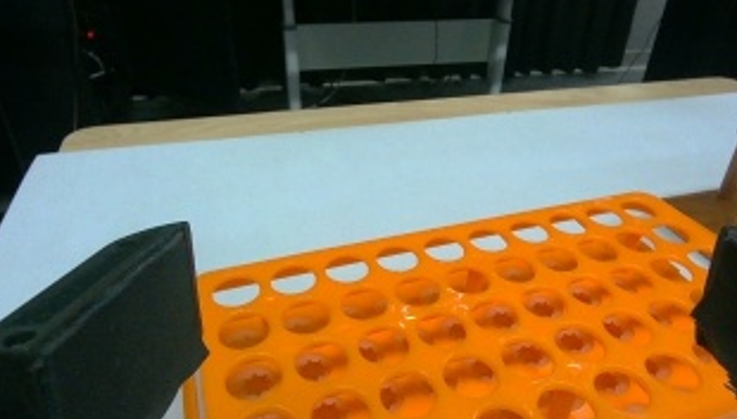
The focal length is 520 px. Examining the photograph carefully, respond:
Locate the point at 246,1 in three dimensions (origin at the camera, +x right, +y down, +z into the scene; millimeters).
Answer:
(-483, -827, 2109)

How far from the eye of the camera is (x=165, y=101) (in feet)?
6.592

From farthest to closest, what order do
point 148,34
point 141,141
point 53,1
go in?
point 148,34 → point 53,1 → point 141,141

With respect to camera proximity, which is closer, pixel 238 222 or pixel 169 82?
pixel 238 222

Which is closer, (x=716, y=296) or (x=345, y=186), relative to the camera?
(x=716, y=296)

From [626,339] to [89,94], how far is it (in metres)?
1.505

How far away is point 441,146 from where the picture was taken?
17.04 inches

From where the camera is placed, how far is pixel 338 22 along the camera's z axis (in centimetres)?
177.8

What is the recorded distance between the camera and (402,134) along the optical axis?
45.0cm

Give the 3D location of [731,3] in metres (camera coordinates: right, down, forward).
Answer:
(0.905, -0.514, 1.240)

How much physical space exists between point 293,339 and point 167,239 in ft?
0.373

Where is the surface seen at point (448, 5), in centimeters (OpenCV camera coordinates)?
(33.3, -84.0, 214.3)

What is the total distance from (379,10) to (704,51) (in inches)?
46.13

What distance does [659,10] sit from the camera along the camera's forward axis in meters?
2.577

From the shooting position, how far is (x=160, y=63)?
187.7cm

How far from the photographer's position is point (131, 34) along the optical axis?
189.8cm

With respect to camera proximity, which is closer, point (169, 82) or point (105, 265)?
point (105, 265)

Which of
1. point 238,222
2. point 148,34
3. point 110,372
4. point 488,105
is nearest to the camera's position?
point 110,372

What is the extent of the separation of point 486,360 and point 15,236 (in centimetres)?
29.2

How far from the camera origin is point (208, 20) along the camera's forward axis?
1620 mm

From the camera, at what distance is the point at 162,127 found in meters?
0.504

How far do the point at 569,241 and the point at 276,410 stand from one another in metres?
0.151
